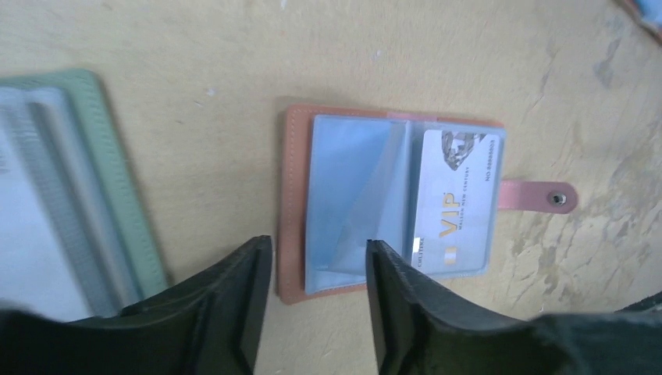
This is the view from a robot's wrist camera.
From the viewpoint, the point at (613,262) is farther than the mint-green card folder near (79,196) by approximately 22.5 cm.
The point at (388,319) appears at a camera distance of 8.9 cm.
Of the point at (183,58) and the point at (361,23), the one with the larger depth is the point at (361,23).
